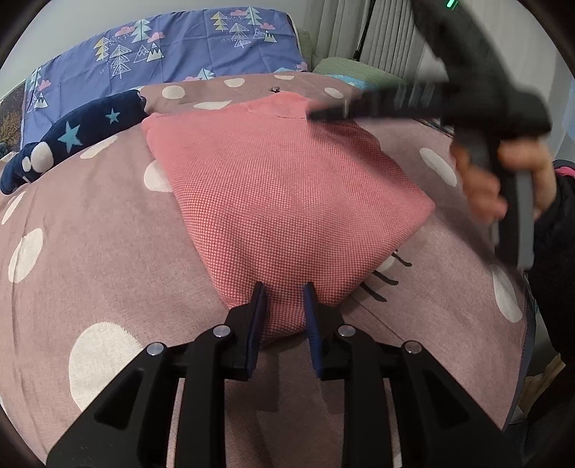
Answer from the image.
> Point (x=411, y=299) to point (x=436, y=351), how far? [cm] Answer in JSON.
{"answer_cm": 4.1}
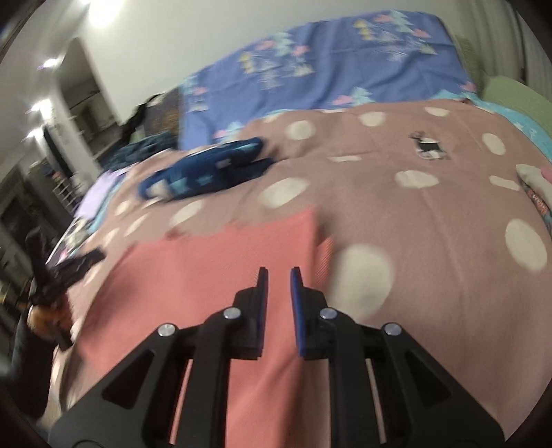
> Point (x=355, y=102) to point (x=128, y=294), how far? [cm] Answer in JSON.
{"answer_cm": 93.5}
